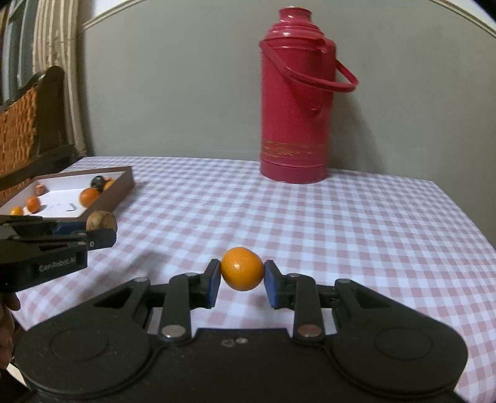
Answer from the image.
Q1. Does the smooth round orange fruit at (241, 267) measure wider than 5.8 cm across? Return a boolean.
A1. false

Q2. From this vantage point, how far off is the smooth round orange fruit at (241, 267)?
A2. roughly 13.2 cm

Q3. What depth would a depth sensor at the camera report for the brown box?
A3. roughly 39.1 cm

